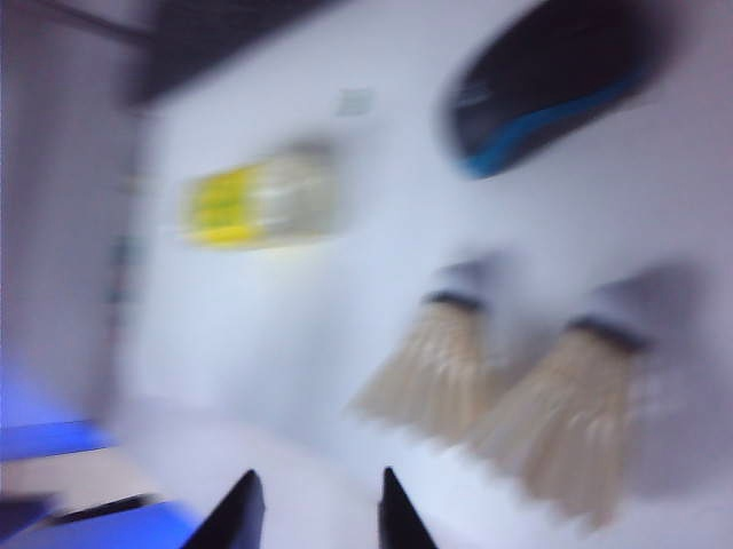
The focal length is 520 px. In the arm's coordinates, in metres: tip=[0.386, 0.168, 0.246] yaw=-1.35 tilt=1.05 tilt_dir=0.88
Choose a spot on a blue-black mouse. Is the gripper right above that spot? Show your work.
Blue-black mouse: at (550, 80)
Where the gripper would land: (659, 432)
Offset right in the image ~ -0.015 m
Offset up in the image ~ 0.141 m
Image right, in the arm's axes = (cos(yaw), sin(yaw)) = (cos(-1.35), sin(-1.35)) = (0.219, -0.976)
Image up, in the arm's axes = (-sin(yaw), cos(yaw)) = (0.976, 0.219)
Move = offset right * image right + offset up * image up = -0.015 * (0.219, -0.976) + 0.141 * (0.976, 0.219) = (0.134, 0.046) m
Target = tip + move = (0.386, 0.168) + (0.134, 0.046) = (0.520, 0.214) m
Length of the move = sqrt(0.134**2 + 0.046**2) = 0.142 m
Lined up (within 0.02 m)? 0.142 >= 0.02, so no
